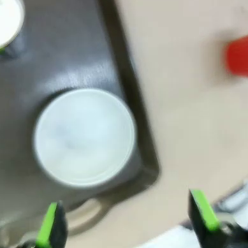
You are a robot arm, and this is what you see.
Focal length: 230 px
What distance separates the bowl near (84, 137) from the camera (inches)? Return JSON.
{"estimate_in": 11.7}
How much is the width of the bowl near (84, 137) (inches)? Return JSON.
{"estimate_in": 5.4}
